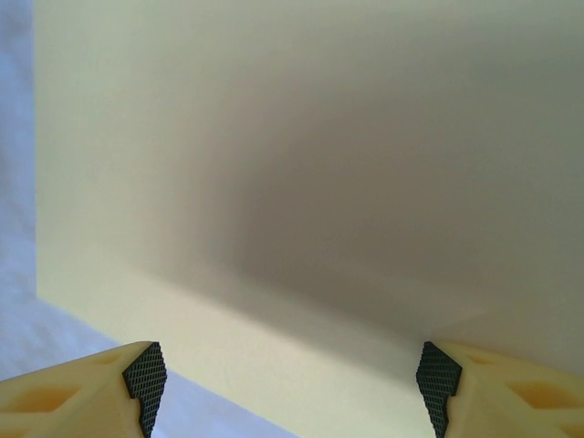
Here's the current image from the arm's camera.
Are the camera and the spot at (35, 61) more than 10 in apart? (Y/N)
N
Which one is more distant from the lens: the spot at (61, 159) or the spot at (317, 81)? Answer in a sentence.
The spot at (61, 159) is deeper.
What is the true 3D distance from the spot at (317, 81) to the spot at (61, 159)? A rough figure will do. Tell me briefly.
Around 4 in, point to point.
